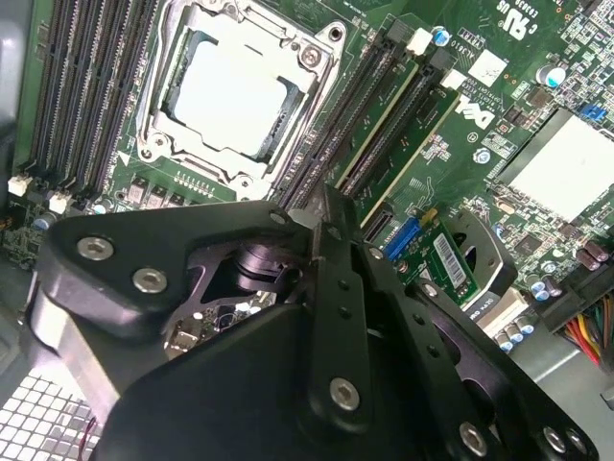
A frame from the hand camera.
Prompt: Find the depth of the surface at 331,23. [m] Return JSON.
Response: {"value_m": 0.159}

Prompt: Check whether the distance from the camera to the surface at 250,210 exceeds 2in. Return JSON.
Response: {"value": true}

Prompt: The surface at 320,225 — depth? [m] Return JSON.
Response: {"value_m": 0.132}

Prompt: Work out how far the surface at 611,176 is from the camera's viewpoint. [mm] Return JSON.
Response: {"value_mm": 182}

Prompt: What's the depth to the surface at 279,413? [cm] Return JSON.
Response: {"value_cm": 6.3}

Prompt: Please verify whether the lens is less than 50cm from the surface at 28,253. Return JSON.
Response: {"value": true}

